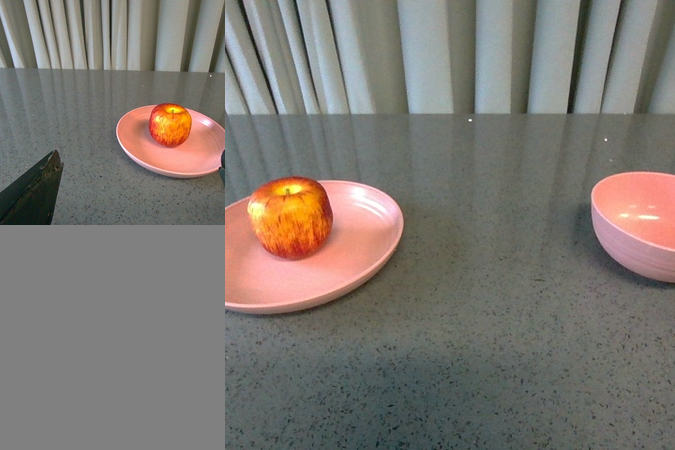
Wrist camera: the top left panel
<question>how much further does the gripper need to advance to be level with the apple at (170, 124)
Answer in centimeters. Just the number.</question>
<answer>17.3</answer>
<question>How far do I need to slide sideways to line up with the apple at (170, 124) (centimeters)? Just the number. Count left as positive.</question>
<answer>-7.1</answer>
<question>how far is the plate at (134, 143) in front of gripper along the direction its pointing
Answer in centimeters. Just the number.</question>
<answer>18.9</answer>
